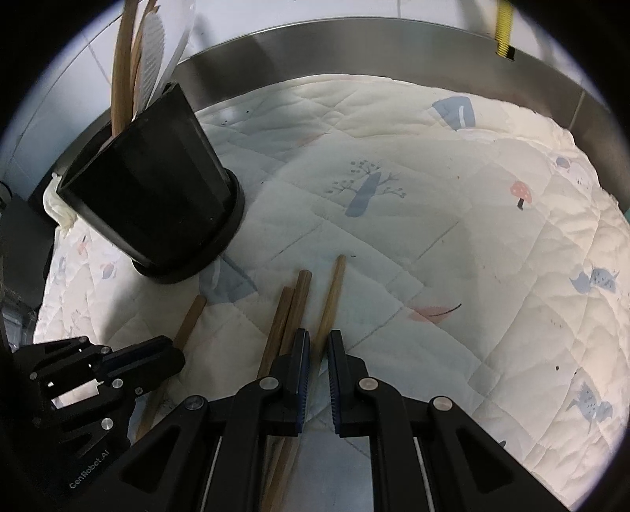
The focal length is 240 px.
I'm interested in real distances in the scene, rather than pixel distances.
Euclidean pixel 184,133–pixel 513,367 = 229mm
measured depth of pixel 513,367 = 97mm
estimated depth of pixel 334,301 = 131mm
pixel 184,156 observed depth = 109mm
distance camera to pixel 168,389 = 123mm
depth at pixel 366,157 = 179mm
